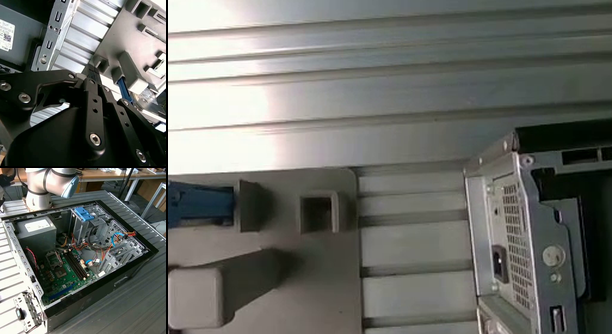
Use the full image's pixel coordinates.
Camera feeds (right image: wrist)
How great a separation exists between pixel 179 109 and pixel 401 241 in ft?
0.68

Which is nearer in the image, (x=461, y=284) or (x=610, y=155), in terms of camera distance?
(x=610, y=155)

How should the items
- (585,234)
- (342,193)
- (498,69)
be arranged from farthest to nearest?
(498,69), (342,193), (585,234)

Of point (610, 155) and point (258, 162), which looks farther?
point (258, 162)

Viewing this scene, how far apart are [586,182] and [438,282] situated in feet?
0.61

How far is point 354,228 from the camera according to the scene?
14.46 inches

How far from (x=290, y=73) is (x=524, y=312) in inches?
9.91

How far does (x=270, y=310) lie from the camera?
1.187 ft

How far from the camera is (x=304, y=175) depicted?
372mm

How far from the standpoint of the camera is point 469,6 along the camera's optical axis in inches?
15.16

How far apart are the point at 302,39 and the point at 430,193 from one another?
161 millimetres

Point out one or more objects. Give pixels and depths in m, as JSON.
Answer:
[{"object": "ribbed aluminium tabletop", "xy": [378, 39], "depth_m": 0.385}, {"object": "matte grey holder", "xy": [306, 278], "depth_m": 0.364}, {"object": "disk", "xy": [179, 205], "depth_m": 0.252}]

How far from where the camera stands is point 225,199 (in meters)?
0.32

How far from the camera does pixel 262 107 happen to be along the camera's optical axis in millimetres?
383

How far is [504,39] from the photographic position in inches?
15.04

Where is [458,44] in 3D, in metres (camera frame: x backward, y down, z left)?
(-0.383, -0.097, -0.055)

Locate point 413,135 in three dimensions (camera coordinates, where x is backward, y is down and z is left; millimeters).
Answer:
(-377, -24, -19)

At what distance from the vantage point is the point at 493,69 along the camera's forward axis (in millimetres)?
380
